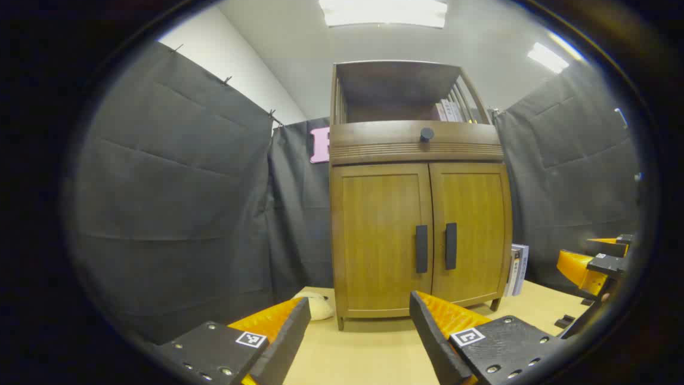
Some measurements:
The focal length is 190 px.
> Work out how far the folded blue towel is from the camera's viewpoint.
There isn't a folded blue towel in this view.
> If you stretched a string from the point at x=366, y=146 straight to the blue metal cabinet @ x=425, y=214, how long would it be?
No blue metal cabinet in view, so I can't say.
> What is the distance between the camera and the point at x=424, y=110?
0.926 m.
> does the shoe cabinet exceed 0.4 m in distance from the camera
Yes.
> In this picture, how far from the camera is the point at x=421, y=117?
0.923 m.
